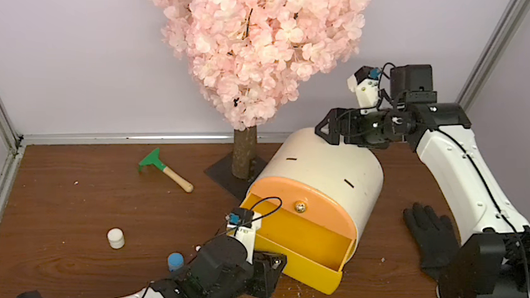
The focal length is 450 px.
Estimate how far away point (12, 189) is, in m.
1.141
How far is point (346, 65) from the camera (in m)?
0.821
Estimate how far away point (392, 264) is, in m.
0.986
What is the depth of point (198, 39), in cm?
69.9
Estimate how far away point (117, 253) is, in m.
1.013
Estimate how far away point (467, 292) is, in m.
0.536
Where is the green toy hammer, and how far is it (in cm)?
(155, 157), 115.0 cm
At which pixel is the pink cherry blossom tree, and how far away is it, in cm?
(248, 30), 68.4 cm
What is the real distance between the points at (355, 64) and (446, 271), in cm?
41.8
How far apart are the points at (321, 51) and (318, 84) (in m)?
0.171
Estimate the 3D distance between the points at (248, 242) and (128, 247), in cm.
36.4
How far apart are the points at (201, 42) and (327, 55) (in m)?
0.199
